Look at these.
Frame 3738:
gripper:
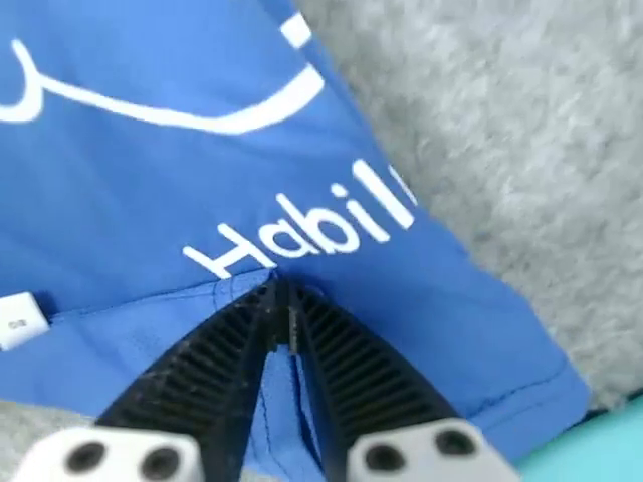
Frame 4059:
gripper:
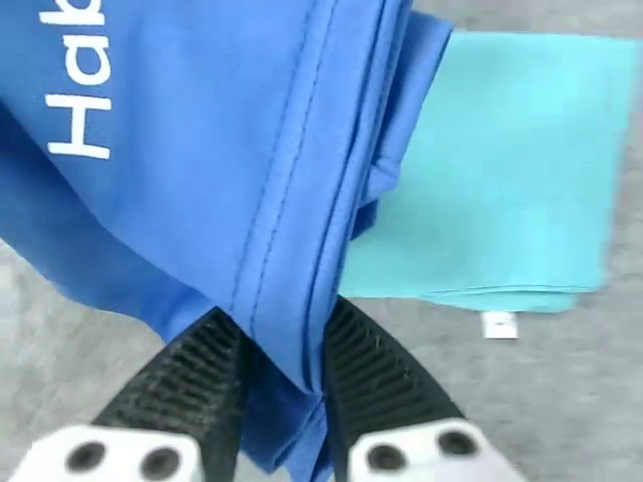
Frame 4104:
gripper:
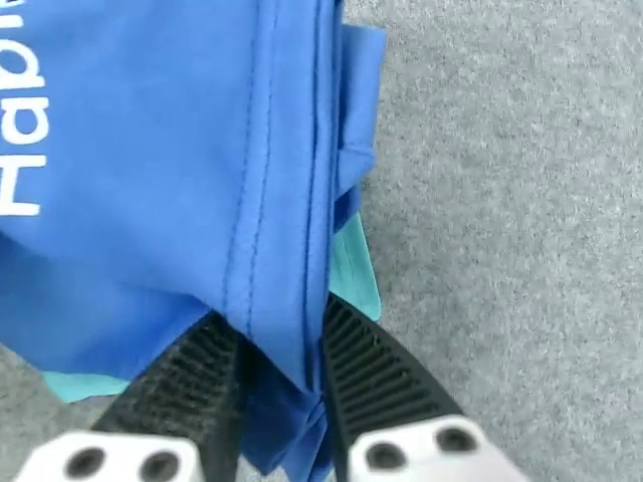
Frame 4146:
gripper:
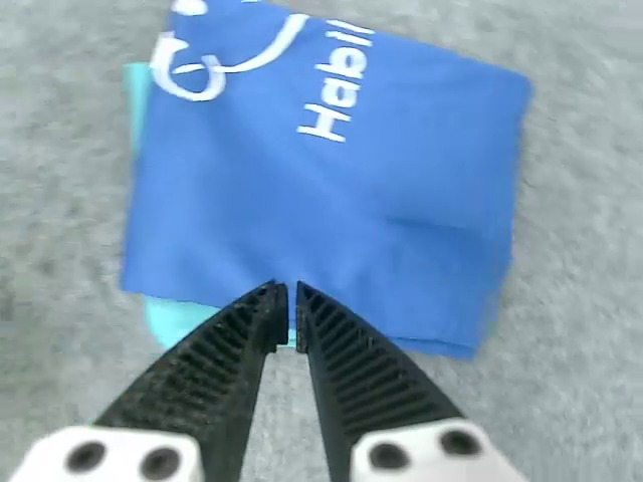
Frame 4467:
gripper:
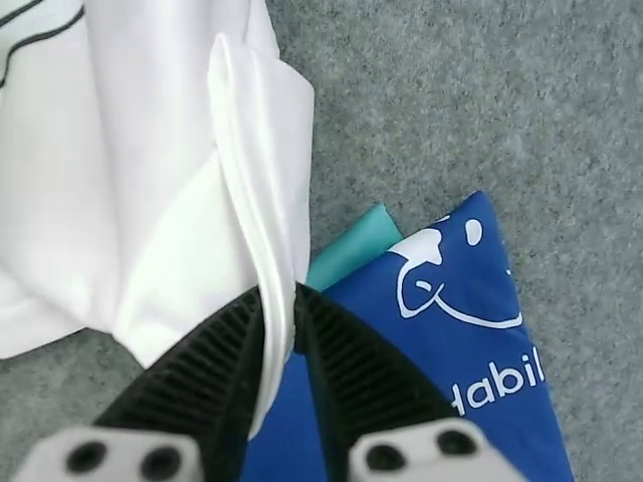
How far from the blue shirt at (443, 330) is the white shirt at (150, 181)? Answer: Close to 139mm.
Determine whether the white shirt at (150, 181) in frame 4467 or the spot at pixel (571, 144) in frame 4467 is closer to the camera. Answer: I'd say the white shirt at (150, 181) in frame 4467.
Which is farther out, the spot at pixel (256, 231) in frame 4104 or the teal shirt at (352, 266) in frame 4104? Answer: The teal shirt at (352, 266) in frame 4104 is deeper.
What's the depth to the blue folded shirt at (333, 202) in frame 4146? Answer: It's roughly 228mm from the lens.
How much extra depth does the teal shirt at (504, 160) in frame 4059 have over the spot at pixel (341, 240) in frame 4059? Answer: About 140mm further away.
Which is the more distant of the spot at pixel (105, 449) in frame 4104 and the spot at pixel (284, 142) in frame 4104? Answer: the spot at pixel (284, 142) in frame 4104
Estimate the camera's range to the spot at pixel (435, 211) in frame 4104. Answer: Maybe 275mm.
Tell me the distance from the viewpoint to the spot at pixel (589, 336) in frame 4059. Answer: 271mm or so.
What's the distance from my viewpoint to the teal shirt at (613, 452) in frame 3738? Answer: The teal shirt at (613, 452) in frame 3738 sits about 152mm away.
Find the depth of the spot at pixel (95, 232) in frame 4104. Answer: The spot at pixel (95, 232) in frame 4104 sits about 138mm away.
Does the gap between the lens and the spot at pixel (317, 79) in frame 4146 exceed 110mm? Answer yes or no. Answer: Yes
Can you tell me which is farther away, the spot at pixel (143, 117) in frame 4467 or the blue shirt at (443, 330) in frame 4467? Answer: The blue shirt at (443, 330) in frame 4467, by depth.
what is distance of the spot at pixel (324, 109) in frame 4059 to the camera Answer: 92mm.
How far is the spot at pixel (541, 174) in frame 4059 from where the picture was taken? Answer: Roughly 238mm from the viewpoint.
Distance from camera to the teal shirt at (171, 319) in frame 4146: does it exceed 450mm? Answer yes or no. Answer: No
